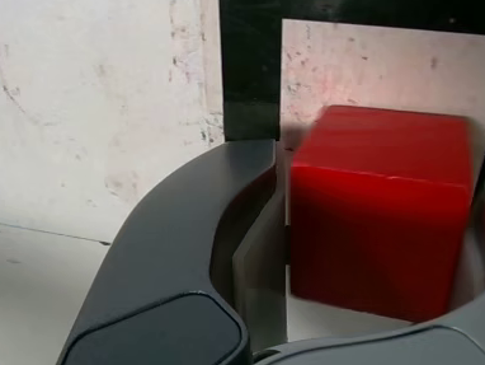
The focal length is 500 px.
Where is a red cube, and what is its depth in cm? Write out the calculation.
Location: (381, 188)
Endpoints: (290, 205), (465, 221)
Size in the image = √((465 - 290)² + (221 - 205)²) = 176 px
True size ≈ 3.8 cm
Depth = focal length × true size / size in the image = 500 × 3.8 / 176 = 10.8 cm
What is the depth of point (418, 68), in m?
0.134
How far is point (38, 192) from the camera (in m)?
0.191
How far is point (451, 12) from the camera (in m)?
0.124
